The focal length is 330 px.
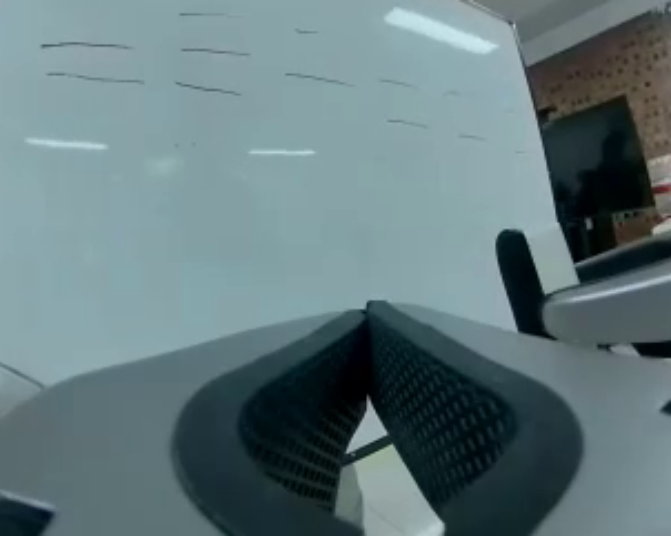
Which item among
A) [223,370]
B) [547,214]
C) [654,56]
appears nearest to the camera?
[223,370]

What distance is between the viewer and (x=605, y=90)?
1889 millimetres

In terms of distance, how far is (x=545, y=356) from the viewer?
7.7cm

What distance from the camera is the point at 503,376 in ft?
0.239

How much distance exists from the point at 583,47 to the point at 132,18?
3.123 m

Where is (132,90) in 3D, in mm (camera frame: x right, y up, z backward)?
(-253, 195, -333)

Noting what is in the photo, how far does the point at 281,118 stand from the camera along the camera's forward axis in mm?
427

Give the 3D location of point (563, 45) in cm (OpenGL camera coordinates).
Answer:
(193.4, 171.5, -199.3)

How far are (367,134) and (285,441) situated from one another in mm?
487

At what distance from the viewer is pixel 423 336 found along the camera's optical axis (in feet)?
0.311

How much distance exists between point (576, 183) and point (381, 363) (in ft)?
7.302

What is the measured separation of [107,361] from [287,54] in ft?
1.513

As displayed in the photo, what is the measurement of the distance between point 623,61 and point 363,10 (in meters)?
2.687

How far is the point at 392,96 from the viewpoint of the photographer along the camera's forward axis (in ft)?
1.701

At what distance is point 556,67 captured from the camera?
6.961ft

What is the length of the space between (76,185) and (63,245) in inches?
2.62

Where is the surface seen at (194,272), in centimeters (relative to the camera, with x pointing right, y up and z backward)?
(-16.3, -1.1, -39.0)

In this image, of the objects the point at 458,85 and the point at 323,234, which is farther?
the point at 458,85

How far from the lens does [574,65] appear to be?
6.576 ft

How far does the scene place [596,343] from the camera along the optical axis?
0.479ft

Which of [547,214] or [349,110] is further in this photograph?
[547,214]

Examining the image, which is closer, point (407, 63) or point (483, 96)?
point (407, 63)

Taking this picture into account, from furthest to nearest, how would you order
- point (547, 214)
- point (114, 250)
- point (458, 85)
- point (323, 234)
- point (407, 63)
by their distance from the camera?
point (547, 214)
point (458, 85)
point (407, 63)
point (323, 234)
point (114, 250)
